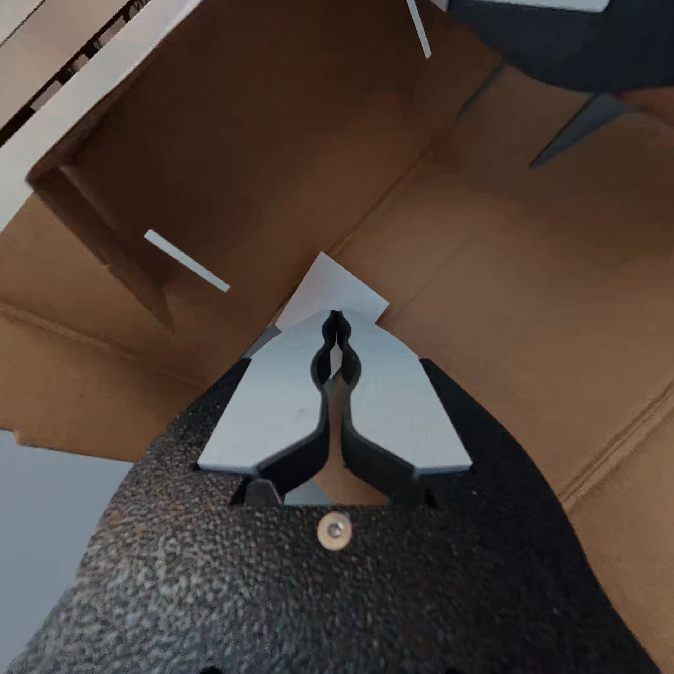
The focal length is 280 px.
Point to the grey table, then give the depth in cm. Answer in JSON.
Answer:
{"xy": [44, 529], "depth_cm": 18.7}

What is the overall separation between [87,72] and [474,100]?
12.34 inches

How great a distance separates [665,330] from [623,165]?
3.08 inches

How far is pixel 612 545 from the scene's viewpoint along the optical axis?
11.3cm

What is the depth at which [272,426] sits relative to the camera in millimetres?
72

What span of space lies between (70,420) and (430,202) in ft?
0.600

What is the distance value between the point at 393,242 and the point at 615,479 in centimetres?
14.3

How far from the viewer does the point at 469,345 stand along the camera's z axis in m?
0.137

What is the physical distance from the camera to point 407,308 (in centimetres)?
14.7

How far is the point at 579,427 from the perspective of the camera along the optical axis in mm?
121

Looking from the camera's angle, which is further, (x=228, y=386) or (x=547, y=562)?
(x=228, y=386)

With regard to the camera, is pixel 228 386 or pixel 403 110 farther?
pixel 403 110

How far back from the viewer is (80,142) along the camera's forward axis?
84 mm

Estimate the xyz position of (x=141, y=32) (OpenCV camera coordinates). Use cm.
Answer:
(-15.9, -24.8, 23.0)

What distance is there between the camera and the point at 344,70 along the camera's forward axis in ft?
0.384

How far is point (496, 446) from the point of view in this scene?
67mm

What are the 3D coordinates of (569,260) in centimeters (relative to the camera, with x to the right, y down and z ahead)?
(10.8, -3.5, 13.1)
